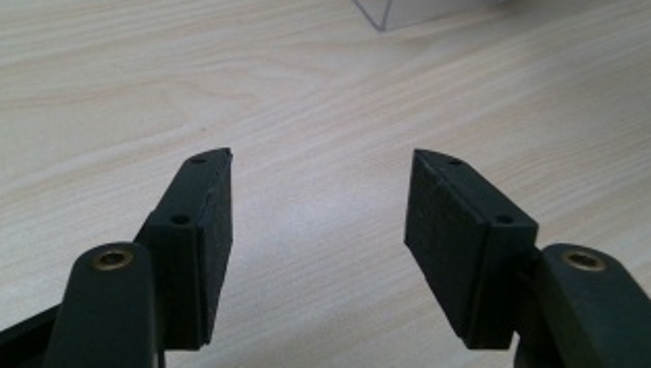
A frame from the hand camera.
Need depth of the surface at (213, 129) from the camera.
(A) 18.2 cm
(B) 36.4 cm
(A)
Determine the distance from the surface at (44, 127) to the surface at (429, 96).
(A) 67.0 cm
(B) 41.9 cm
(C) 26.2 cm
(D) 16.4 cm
(D)
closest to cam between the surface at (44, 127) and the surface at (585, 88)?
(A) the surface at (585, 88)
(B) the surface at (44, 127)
(B)
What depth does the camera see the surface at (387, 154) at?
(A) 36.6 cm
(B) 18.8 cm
(B)
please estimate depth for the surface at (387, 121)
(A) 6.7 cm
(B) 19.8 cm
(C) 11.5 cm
(B)
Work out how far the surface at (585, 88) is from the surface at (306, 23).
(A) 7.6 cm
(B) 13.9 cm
(B)
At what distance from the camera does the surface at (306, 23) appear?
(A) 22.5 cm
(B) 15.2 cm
(A)
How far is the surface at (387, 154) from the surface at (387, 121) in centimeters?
1.8 cm
